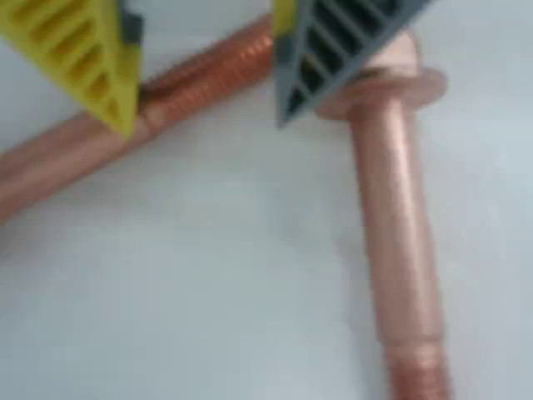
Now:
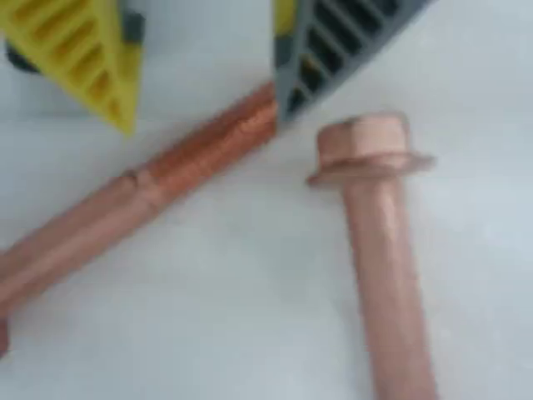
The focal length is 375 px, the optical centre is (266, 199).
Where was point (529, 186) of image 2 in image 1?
out of view
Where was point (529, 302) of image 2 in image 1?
out of view
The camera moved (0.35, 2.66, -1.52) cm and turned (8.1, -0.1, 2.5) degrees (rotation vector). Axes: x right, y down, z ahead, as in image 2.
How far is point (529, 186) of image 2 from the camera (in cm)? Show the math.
Match in image 1: out of view, so can't triangulate
Depth by eye ≈ 16.8 cm
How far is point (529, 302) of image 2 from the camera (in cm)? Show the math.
Match in image 1: out of view, so can't triangulate
Depth by eye ≈ 16.4 cm
